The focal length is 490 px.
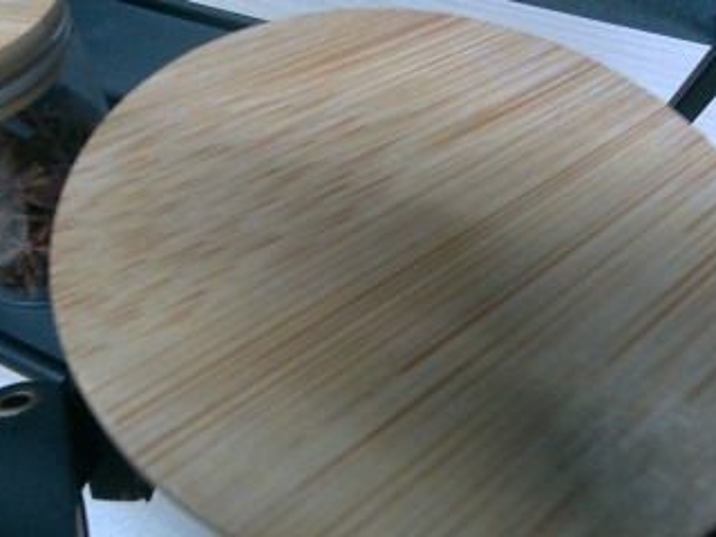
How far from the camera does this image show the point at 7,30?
98 mm

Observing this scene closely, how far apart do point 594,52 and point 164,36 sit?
24.6 cm

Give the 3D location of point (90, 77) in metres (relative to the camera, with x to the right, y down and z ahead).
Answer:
(-0.075, -0.054, 0.130)

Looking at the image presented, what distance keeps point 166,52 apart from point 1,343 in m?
0.170

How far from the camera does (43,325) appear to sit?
0.500 feet

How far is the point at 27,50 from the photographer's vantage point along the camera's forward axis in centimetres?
10.0

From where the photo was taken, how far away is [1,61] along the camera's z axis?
3.79 inches

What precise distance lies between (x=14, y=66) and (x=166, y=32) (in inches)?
6.94

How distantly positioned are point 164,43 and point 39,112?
0.518 feet

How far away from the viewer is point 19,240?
13.6 cm

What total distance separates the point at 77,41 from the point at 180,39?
14.5 cm

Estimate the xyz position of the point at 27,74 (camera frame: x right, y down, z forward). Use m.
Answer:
(-0.075, -0.044, 0.103)

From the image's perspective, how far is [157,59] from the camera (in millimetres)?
240

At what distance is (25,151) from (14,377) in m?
0.081

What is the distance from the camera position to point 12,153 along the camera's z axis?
114 millimetres

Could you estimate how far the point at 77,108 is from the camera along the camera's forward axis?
4.93 inches

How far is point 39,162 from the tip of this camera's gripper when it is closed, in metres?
0.091

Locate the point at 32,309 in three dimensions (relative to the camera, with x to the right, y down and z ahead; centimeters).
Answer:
(-11.0, 1.4, 15.5)

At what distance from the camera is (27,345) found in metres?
0.147
